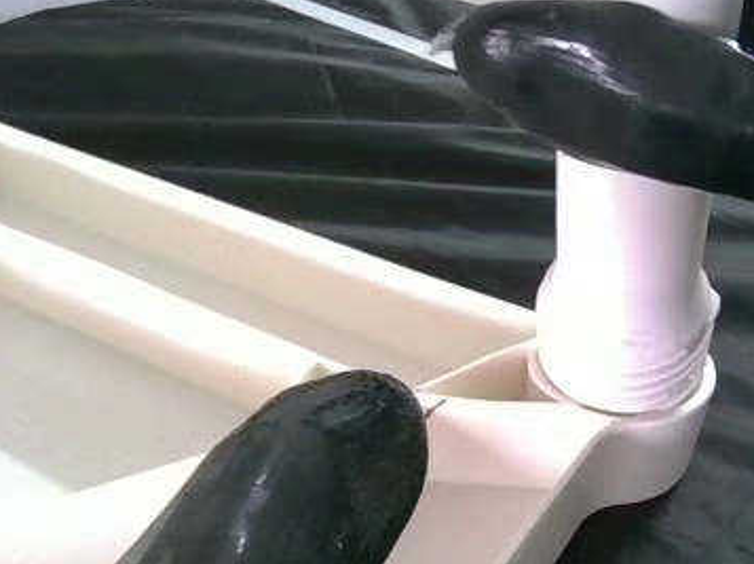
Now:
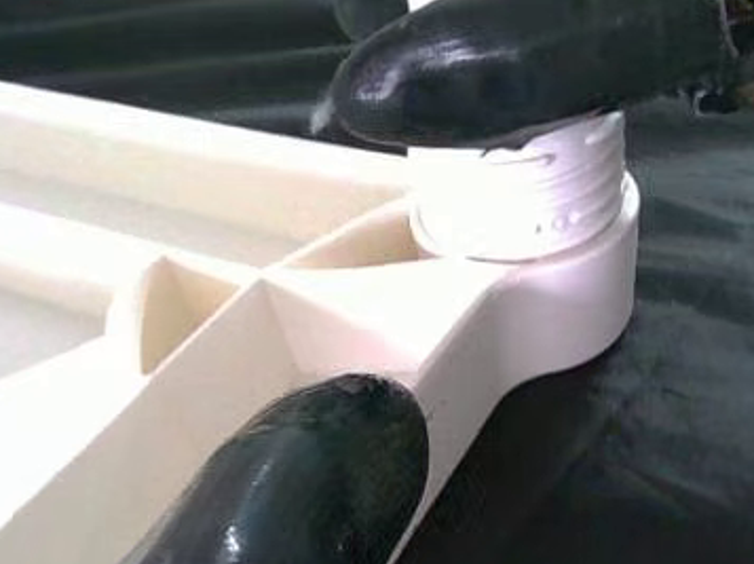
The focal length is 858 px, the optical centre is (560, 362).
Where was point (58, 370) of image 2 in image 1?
hidden
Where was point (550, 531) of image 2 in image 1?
out of view
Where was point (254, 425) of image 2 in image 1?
on the gripper
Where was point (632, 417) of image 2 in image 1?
out of view
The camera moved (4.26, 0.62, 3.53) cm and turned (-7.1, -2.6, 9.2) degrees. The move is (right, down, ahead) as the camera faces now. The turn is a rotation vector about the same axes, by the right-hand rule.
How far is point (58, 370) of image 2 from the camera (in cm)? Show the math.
In image 1: hidden, so can't triangulate
Depth ≈ 17.9 cm
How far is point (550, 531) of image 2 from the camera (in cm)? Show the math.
In image 1: out of view, so can't triangulate
Depth ≈ 18.7 cm
